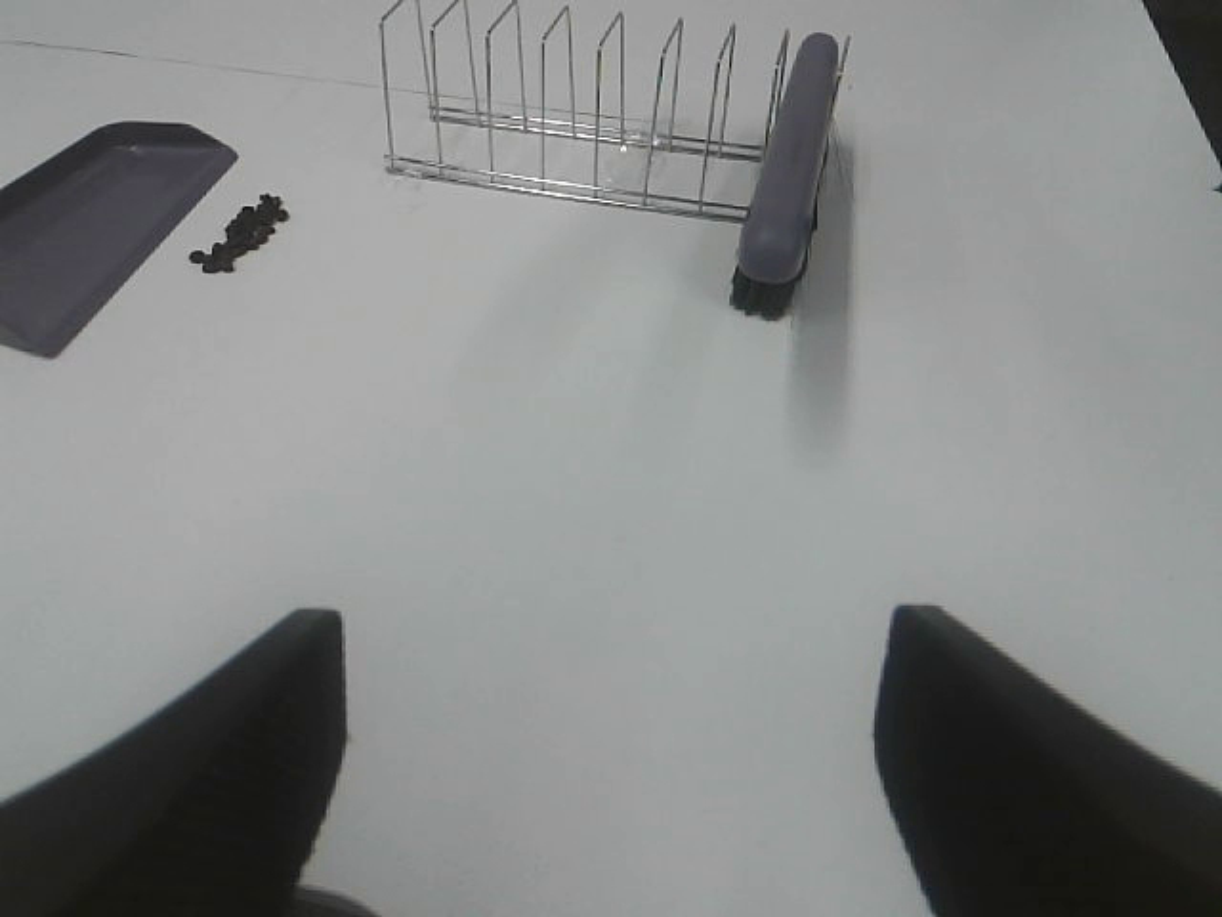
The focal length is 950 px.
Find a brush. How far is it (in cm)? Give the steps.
Pixel: (787, 161)
Endpoints: (761, 168), (817, 180)
Apparent size = sqrt((817 - 761)**2 + (180 - 168)**2) = 57 px
Physical size ~ 3.0 cm
Distance = focal length * physical size / apparent size = 950 * 3.0 / 57 = 50.0 cm
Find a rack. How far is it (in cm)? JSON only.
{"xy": [575, 115], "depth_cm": 72.3}
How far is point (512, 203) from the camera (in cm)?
63.7
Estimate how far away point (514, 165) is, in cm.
67.1
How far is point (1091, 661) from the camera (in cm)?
40.5
